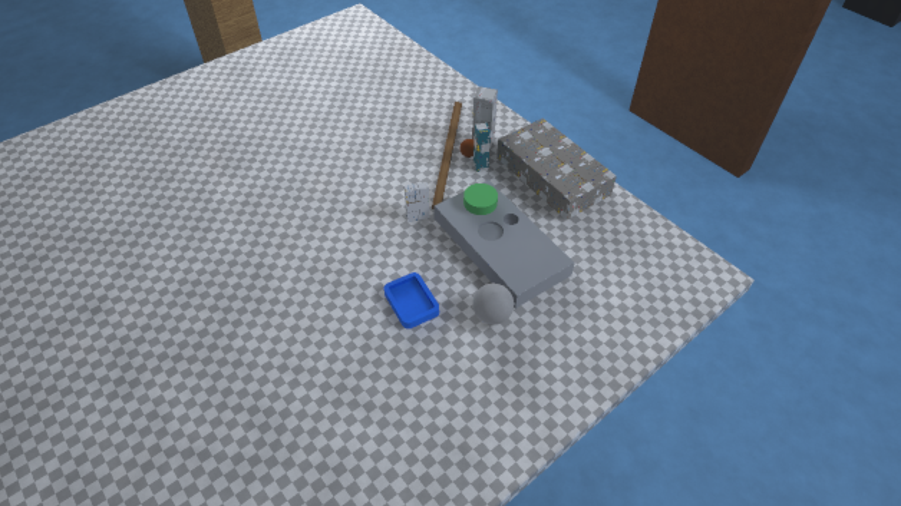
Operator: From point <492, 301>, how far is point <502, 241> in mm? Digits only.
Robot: 129
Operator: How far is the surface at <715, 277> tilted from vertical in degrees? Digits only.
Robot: 90
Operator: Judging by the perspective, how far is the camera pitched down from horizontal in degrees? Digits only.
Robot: 50
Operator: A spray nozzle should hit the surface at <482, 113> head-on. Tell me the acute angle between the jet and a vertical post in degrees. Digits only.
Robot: 90
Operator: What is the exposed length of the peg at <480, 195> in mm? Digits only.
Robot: 18
